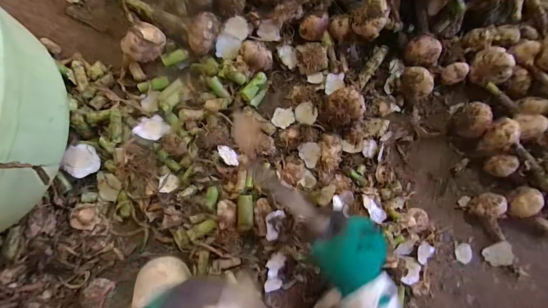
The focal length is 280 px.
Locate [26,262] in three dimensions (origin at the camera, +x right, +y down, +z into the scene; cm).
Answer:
(-38.1, 16.8, 43.5)

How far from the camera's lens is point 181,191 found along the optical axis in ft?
1.469

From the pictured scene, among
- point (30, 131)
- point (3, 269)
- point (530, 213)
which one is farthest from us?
point (530, 213)

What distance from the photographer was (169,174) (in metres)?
0.457

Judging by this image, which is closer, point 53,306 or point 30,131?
point 30,131

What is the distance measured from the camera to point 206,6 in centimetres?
47.3

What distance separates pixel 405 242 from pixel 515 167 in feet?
0.748

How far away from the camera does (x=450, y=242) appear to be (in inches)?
19.94

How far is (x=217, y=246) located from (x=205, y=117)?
0.207m

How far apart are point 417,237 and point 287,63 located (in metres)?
0.380

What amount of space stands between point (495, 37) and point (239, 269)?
0.618 meters

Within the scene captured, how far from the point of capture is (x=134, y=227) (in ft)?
1.510

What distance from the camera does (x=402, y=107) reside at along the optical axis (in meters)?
0.514

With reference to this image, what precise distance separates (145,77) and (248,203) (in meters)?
0.276

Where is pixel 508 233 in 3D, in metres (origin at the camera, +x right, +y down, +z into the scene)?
(0.453, 0.154, 0.545)

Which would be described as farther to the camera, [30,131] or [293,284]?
[293,284]

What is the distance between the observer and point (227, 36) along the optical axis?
0.460 meters

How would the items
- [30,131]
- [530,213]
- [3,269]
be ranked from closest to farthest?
[30,131] → [3,269] → [530,213]

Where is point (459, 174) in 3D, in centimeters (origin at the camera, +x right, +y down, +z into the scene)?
(33.9, 3.8, 51.7)

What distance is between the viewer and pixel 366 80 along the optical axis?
494 millimetres

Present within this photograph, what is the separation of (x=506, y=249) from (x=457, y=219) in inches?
3.47

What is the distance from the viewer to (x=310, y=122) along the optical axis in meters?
0.500
